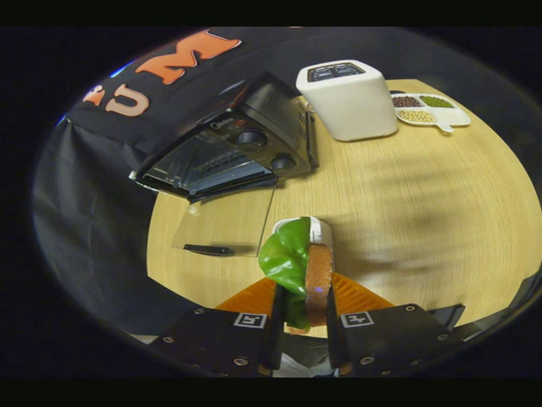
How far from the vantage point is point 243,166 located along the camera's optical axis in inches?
15.12

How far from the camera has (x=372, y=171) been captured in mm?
249

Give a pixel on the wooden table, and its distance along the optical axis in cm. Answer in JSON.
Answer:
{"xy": [419, 224], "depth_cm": 18.1}

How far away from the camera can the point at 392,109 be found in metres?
0.206

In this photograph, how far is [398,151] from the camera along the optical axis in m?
0.232

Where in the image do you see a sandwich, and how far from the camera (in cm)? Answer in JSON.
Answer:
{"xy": [305, 271], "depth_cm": 11.3}

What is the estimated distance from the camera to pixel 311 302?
0.102 meters

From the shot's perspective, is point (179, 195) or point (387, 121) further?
point (179, 195)

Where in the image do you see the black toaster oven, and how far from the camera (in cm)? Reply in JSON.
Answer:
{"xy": [242, 145], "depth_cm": 23.4}

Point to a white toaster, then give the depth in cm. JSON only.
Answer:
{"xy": [349, 99], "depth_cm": 20.7}

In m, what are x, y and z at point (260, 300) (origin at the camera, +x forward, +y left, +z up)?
(0.099, 0.009, -0.066)

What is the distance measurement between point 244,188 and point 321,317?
0.301 metres

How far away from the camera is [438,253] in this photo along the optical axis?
0.152 meters

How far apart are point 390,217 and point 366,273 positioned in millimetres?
92

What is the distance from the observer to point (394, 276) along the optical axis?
180 mm

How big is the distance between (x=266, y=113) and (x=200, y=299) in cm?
47.7

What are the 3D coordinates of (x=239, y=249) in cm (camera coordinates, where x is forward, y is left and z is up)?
(35.0, 6.3, -9.9)

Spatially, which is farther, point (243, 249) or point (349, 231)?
point (243, 249)

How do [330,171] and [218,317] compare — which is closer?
[218,317]

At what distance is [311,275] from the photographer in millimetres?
108

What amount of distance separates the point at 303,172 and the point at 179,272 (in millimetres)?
487
